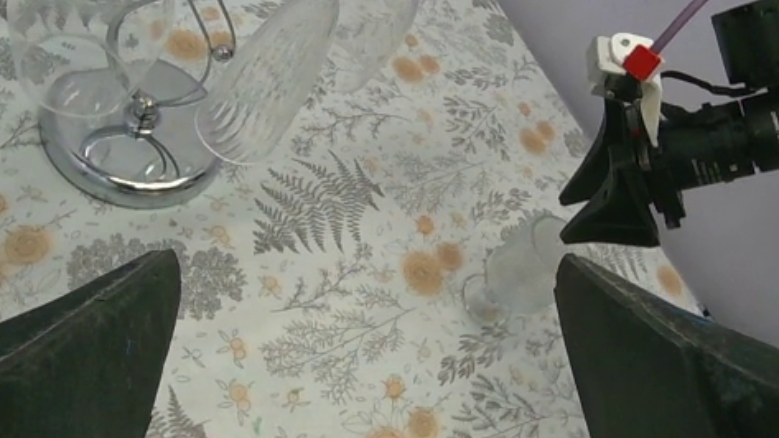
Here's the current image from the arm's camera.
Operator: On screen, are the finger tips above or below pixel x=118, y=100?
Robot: below
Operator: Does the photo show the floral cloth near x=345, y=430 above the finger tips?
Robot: no
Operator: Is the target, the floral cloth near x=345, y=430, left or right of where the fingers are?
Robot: left
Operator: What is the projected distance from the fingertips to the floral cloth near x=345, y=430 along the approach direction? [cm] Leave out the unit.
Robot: 9.3
